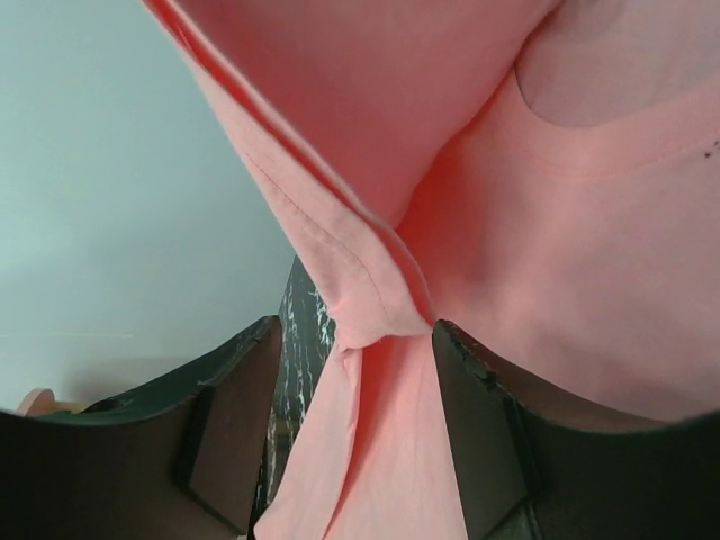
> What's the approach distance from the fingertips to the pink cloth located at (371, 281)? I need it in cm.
3.0
